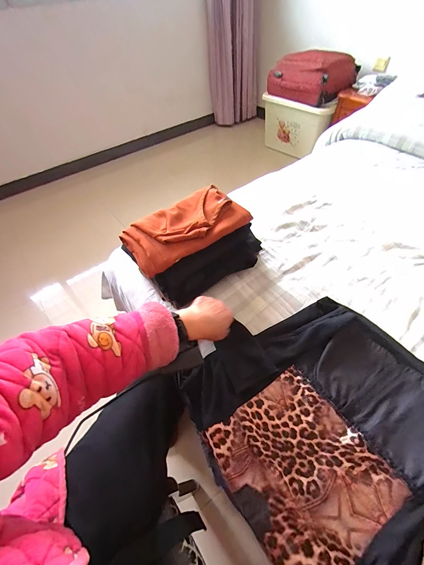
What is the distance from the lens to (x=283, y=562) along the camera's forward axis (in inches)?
13.57

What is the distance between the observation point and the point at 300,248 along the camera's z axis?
69.7 cm

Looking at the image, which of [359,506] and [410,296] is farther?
[410,296]

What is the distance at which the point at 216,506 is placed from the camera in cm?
81.4

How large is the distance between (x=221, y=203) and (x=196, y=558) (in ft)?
2.139

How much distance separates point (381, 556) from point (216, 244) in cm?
53.4

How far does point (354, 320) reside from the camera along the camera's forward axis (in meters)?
0.501

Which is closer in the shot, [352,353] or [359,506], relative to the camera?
[359,506]

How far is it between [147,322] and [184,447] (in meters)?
0.762

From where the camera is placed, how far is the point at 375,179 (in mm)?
932

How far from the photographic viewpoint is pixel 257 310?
0.579 meters

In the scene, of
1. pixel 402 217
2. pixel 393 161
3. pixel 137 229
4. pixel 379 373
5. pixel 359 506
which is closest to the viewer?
pixel 359 506

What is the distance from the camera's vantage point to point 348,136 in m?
1.170

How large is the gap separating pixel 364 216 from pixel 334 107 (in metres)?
1.641

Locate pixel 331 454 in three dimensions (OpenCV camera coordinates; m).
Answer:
(0.186, 0.268, 0.404)

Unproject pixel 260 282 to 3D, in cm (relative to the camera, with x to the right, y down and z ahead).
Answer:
(11.8, 0.1, 62.4)

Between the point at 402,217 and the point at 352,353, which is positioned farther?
the point at 402,217

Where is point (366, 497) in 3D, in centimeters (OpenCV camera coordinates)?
(21.9, 30.4, 36.7)

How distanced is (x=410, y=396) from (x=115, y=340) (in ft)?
1.583

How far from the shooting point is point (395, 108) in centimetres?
117.7

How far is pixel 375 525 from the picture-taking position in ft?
1.143

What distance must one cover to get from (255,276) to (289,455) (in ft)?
1.204

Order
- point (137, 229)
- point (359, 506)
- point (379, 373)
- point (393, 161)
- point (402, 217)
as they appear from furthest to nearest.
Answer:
point (393, 161)
point (402, 217)
point (137, 229)
point (379, 373)
point (359, 506)
